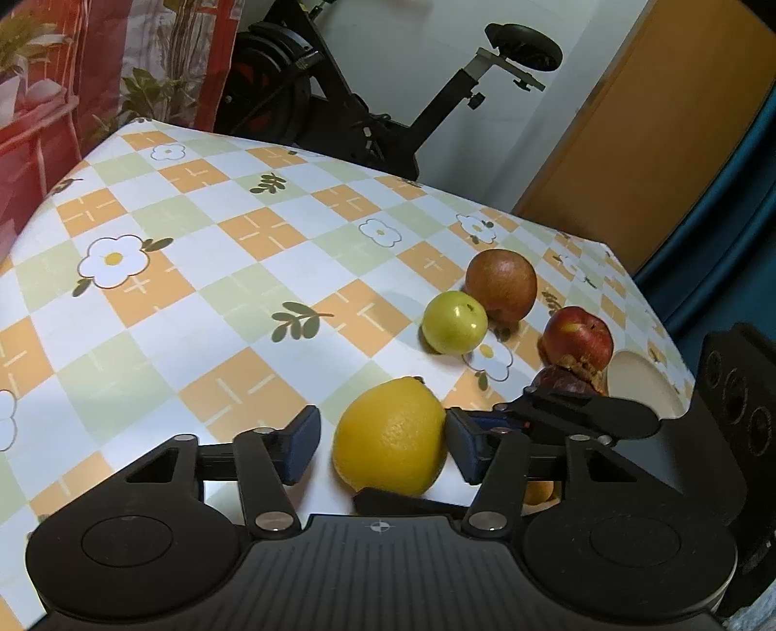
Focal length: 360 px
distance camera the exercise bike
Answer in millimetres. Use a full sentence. From the viewpoint of this photo, the exercise bike is 886 millimeters away.
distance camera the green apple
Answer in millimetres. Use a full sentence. From the viewpoint of this photo, the green apple is 237 millimeters away.
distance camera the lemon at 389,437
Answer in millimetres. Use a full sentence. From the viewpoint of this photo, the lemon at 389,437 is 140 millimeters away.
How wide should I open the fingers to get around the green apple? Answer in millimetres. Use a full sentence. The real width of the green apple is roughly 44 millimeters.
